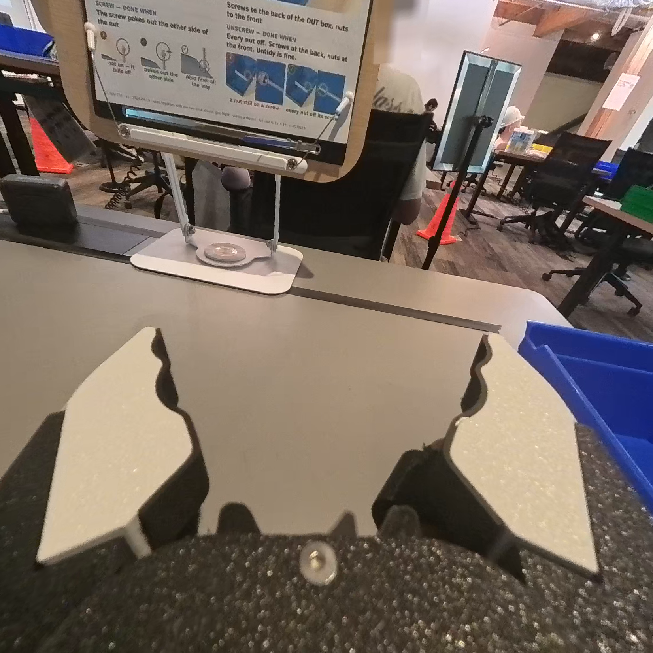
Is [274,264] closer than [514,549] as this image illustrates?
No

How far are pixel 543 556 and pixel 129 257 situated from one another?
533mm

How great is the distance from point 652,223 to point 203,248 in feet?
7.321

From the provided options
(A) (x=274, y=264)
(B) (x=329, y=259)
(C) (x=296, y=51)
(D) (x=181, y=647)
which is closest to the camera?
(D) (x=181, y=647)

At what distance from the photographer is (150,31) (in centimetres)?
33.9

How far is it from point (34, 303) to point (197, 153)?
0.243 meters

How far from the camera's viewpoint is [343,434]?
0.270 metres

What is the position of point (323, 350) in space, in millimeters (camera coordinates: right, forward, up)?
(-4, 357, -29)

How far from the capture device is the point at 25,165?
1.963m

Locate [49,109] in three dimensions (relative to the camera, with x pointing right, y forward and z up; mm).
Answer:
(-1842, 2160, 1426)

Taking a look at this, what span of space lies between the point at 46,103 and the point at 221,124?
2741 mm

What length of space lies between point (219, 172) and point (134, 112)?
1.416 m

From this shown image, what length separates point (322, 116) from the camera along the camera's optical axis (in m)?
0.367

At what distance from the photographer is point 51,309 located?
33.5 centimetres

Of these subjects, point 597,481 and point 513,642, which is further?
point 597,481

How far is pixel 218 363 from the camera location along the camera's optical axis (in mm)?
313

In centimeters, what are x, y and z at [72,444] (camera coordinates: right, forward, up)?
(-5.7, 6.9, -2.7)

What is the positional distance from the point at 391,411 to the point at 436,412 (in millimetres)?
47

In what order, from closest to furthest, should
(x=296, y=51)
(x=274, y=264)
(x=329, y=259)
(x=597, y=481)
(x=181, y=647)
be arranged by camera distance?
(x=181, y=647) → (x=597, y=481) → (x=296, y=51) → (x=274, y=264) → (x=329, y=259)

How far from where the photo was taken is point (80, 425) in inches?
2.89

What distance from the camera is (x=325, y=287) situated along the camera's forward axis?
1.575 ft

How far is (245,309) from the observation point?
0.398 metres
